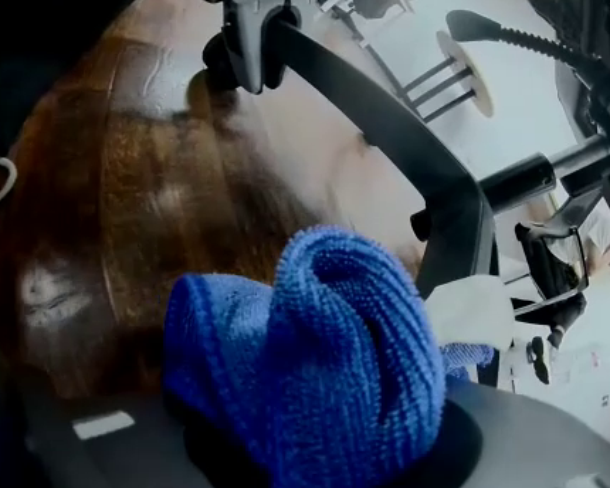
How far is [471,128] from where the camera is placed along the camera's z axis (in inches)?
70.56

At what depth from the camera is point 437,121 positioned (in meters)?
2.008

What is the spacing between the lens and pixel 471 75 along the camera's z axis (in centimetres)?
133.0

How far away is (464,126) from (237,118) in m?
2.700

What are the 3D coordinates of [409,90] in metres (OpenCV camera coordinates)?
(1.142, -1.809, 2.010)

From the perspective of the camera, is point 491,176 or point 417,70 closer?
point 491,176

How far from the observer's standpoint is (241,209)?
7.44 inches

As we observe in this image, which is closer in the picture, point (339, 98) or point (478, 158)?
point (339, 98)

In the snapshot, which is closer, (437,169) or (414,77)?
(437,169)

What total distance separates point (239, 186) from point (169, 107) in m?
0.106

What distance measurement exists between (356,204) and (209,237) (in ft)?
0.777

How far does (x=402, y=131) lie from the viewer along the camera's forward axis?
187mm

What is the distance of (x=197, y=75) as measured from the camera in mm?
209

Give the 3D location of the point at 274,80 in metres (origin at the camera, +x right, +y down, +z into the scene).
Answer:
(-0.039, -0.184, 0.213)

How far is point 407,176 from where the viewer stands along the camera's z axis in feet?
0.705

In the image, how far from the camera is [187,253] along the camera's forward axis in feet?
0.475

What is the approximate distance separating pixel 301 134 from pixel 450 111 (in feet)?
8.634
